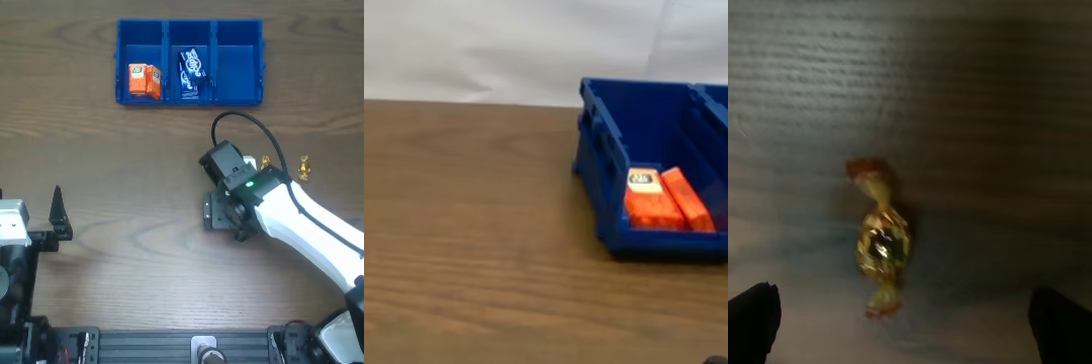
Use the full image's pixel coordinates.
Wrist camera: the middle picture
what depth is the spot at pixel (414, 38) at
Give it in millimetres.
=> 536 mm
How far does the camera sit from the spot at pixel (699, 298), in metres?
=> 0.379 m
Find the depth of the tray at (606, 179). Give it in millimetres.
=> 399 mm
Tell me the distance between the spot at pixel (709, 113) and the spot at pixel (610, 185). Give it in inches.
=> 4.3 in
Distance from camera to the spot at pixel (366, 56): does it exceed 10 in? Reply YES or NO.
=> YES
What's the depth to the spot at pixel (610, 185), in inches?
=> 15.4 in
